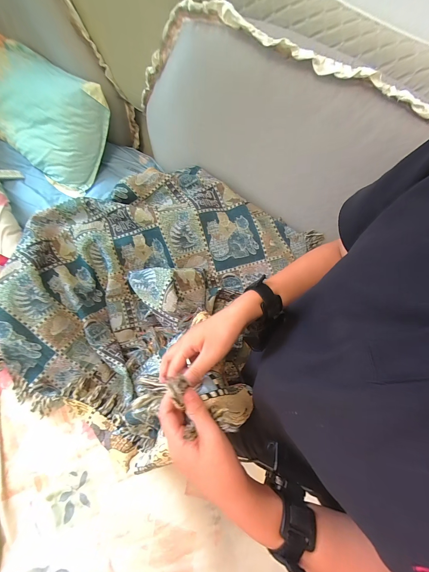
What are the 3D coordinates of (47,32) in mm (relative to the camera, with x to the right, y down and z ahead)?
(-542, -823, 822)

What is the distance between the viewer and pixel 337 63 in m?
0.516

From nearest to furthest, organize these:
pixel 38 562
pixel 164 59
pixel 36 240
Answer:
pixel 38 562 < pixel 164 59 < pixel 36 240

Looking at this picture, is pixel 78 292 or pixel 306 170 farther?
pixel 78 292

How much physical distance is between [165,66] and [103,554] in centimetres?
118.1

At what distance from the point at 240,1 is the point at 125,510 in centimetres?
122.7

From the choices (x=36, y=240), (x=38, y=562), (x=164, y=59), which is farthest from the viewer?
(x=36, y=240)

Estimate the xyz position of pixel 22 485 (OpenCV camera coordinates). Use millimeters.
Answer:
(-462, 480, 596)

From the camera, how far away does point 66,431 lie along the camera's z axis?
2.086 feet

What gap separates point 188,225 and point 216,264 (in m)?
0.146

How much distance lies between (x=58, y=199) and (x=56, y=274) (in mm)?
424

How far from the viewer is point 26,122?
0.916m

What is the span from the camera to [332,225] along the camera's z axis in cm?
76.6

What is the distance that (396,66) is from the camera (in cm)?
57.4

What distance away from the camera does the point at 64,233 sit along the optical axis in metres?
0.789

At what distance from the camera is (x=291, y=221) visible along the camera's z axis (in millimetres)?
846

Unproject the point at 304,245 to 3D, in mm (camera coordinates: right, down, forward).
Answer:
(300, -132, 837)

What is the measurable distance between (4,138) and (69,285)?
0.813 meters

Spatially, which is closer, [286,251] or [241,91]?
[241,91]

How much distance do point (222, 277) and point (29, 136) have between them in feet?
2.905

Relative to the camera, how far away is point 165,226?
0.740 meters

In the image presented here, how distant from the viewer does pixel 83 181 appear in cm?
97.6

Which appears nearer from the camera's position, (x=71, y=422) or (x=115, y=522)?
(x=115, y=522)
